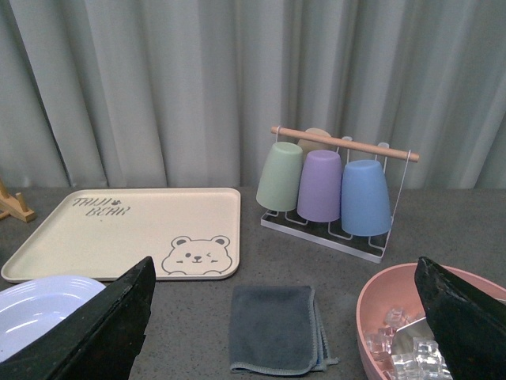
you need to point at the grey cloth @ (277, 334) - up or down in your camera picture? down
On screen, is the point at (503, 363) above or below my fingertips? below
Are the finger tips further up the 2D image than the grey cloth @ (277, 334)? yes
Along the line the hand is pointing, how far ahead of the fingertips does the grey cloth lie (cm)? 18.5
